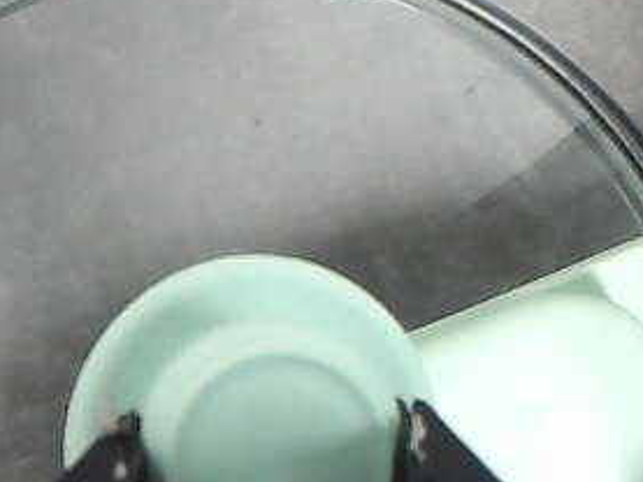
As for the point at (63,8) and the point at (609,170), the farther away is the point at (63,8).
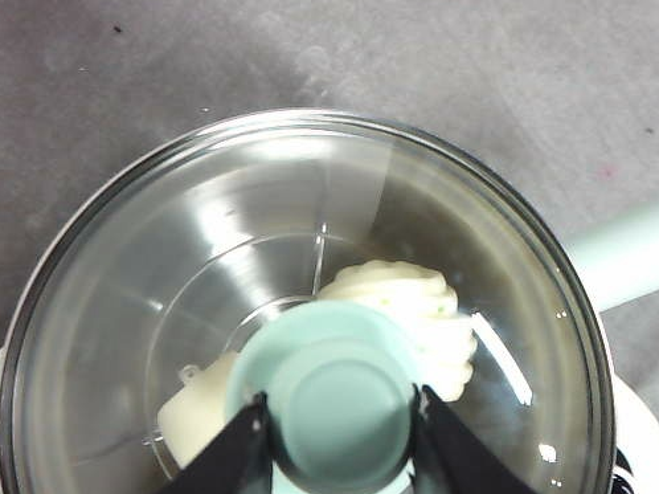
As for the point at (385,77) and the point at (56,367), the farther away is the point at (385,77).
